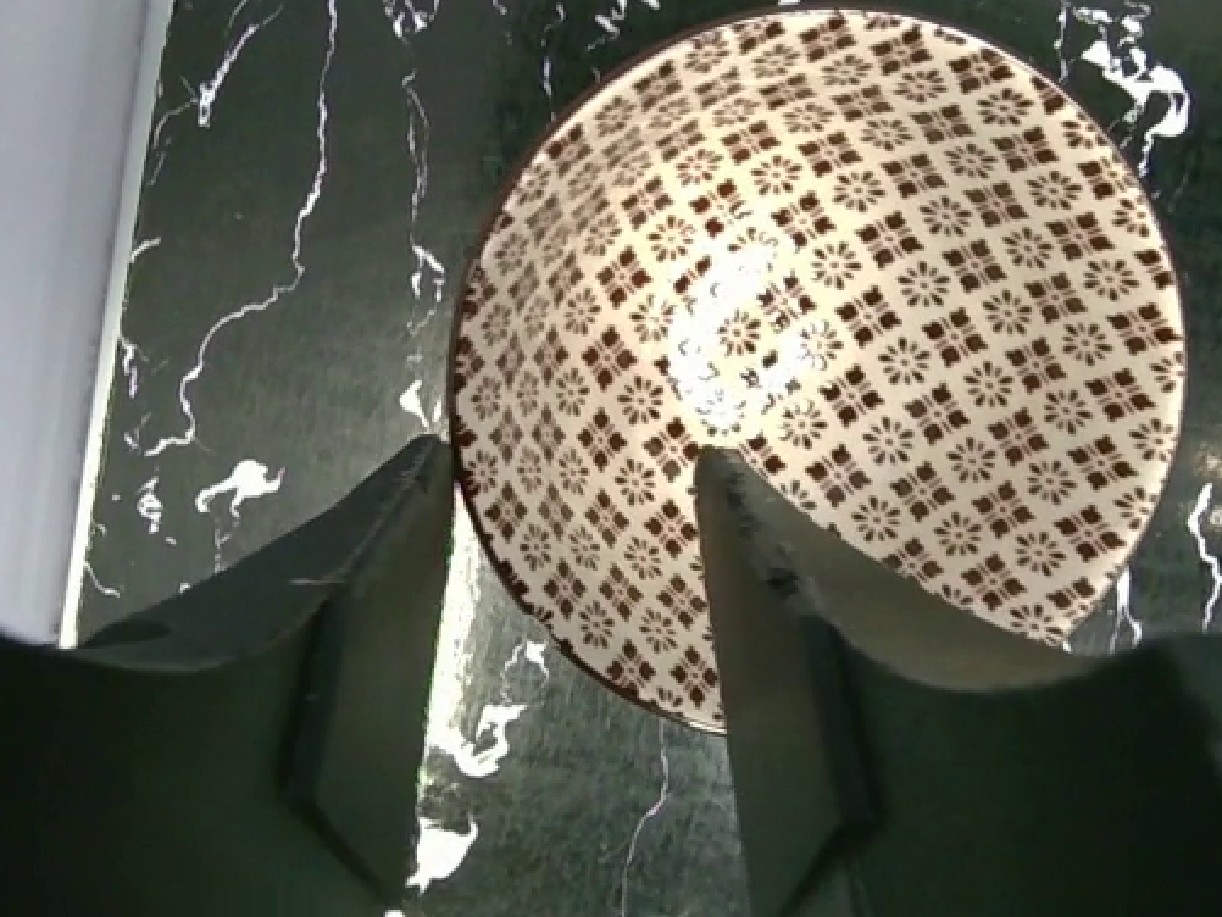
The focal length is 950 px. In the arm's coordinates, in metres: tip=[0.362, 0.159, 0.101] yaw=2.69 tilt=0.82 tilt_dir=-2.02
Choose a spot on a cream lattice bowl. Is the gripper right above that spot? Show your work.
Cream lattice bowl: at (835, 313)
Where the gripper would land: (584, 434)
Gap right in the image ≈ 0.054 m
Gap up in the image ≈ 0.024 m
Image right, in the arm's axes = (cos(yaw), sin(yaw)) = (cos(2.69), sin(2.69)) = (-0.900, 0.436)
Image up, in the arm's axes = (-sin(yaw), cos(yaw)) = (-0.436, -0.900)
Move = gap right · image right + gap up · image up = 0.054 · (-0.900, 0.436) + 0.024 · (-0.436, -0.900) = (-0.059, 0.002) m
Goal = tip + move = (0.362, 0.159) + (-0.059, 0.002) = (0.303, 0.161) m
Length of the move = √((-0.059)² + 0.002²) = 0.059 m
Lined up (within 0.02 m)? 0.059 ≥ 0.02, so no
